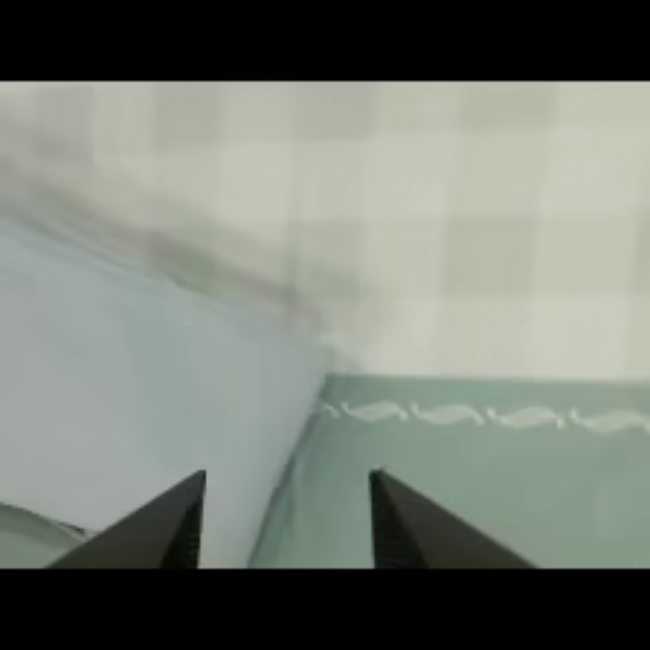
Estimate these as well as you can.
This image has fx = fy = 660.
1. i need the depth for the point at [184, 549]
[A] 284 millimetres [B] 166 millimetres
[B]
2. From where this photo was taken, how far away is the point at [375, 413]?
[A] 212 millimetres [B] 548 millimetres [C] 341 millimetres
[C]
3. Find the distance between the point at [451, 428] and the camera.
[A] 327 millimetres [B] 181 millimetres
[A]
4. Given the point at [53, 155] and the point at [491, 497], return the one closer to the camera.
[A] the point at [53, 155] [B] the point at [491, 497]
[B]
